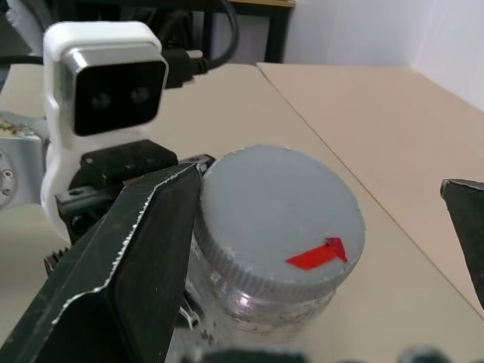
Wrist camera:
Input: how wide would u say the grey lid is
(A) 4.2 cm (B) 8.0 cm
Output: (A) 4.2 cm
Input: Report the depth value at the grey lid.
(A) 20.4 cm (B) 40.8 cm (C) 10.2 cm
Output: (C) 10.2 cm
